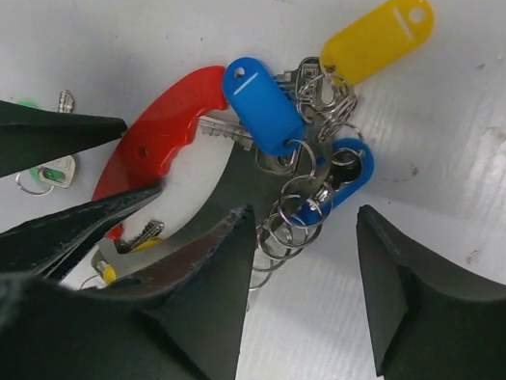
The blue key @ 268,116 is positioned to the gripper's left.
To be in line with the yellow-capped key @ 399,26, the fingertips should slide 4 centimetres right.
For the fingertips to be even with the yellow-capped key @ 399,26, the arm must advance 6 centimetres.
